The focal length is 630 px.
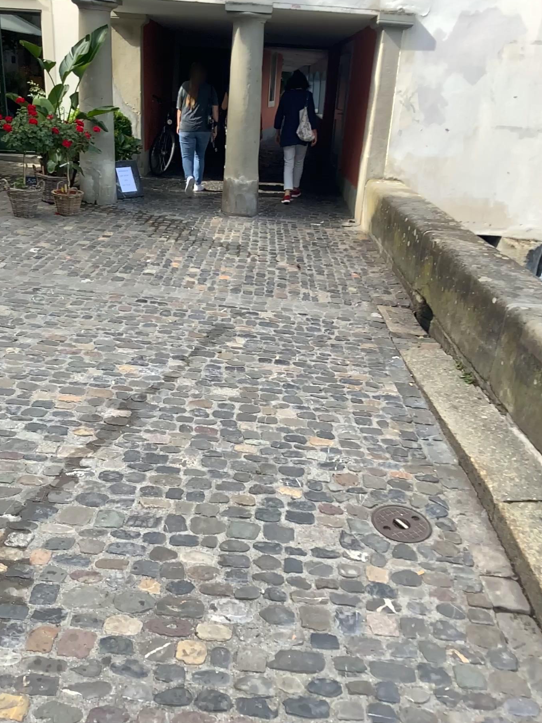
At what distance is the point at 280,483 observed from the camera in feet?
8.56

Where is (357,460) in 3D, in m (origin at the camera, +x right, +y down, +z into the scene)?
(0.39, 0.44, 2.86)

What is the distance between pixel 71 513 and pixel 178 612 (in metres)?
0.61

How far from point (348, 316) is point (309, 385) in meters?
1.30

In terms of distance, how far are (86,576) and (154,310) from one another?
8.45 feet

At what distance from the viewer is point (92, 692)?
5.37 ft

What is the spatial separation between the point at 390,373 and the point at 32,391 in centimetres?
202

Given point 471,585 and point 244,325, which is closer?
point 471,585

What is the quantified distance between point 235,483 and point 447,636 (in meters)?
0.98

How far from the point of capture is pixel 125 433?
2.84 m

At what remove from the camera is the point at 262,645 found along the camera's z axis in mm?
1850

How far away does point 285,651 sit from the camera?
1838 millimetres

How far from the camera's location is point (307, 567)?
85.4 inches

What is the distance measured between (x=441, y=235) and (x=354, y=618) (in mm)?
3561

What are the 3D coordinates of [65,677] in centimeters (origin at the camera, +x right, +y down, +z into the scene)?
(-54, 83, 167)

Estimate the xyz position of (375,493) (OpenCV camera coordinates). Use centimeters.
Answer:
(43, 54, 264)

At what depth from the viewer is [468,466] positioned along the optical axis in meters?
2.90

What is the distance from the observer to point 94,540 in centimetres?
217

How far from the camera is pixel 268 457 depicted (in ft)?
9.16

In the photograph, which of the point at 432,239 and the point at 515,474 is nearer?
the point at 515,474

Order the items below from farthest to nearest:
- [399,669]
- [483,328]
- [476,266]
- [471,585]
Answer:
[476,266], [483,328], [471,585], [399,669]

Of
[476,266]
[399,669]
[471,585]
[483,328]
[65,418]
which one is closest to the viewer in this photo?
[399,669]

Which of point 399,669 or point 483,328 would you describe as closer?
point 399,669
